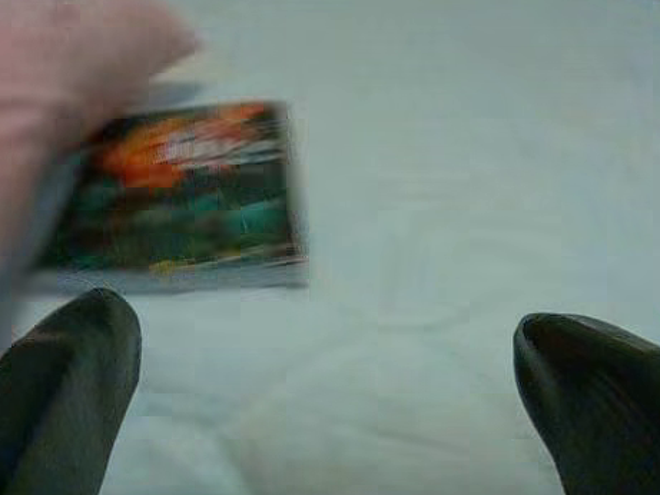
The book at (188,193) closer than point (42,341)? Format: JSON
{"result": false}
